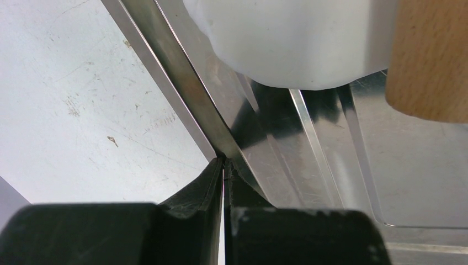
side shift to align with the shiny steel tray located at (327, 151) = Right: 5.7 cm.
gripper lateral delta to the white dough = Right: 3.1 cm.
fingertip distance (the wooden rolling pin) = 10.7 cm.
